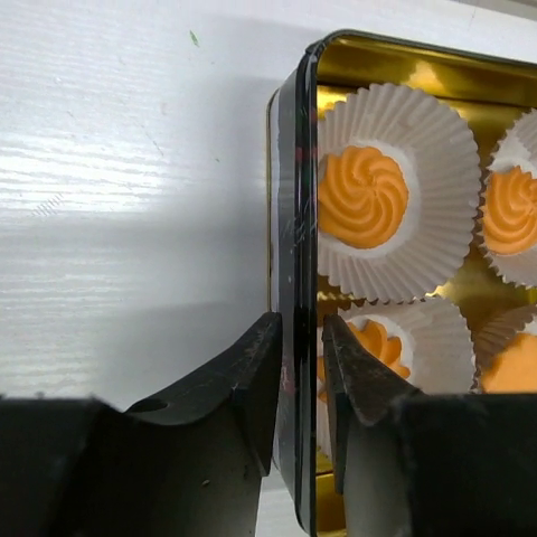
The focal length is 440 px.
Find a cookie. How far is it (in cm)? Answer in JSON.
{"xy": [360, 197], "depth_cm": 16.7}
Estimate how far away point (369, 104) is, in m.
0.15
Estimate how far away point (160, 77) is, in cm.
16.0
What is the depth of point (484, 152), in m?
0.18
